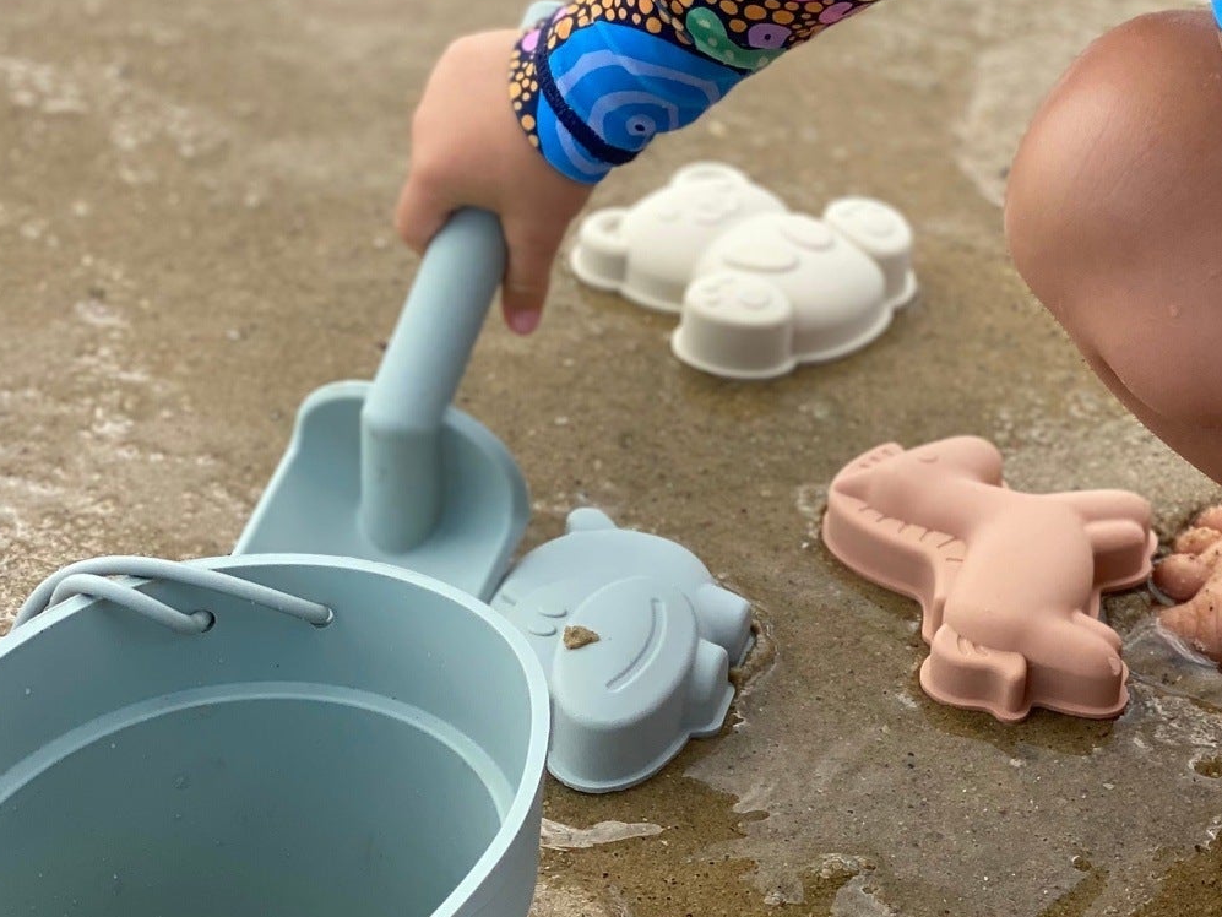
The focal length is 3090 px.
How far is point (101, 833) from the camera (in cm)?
70.5
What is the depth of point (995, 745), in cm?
86.2
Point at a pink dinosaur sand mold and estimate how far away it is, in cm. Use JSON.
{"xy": [998, 575], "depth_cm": 87.2}
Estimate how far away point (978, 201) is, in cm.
110.9
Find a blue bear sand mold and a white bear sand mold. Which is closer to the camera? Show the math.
Blue bear sand mold: pixel (625, 647), depth ≈ 84.3 cm
White bear sand mold: pixel (753, 271), depth ≈ 100.4 cm
Compare the depths: 84.3 < 100.4
Closer: blue bear sand mold
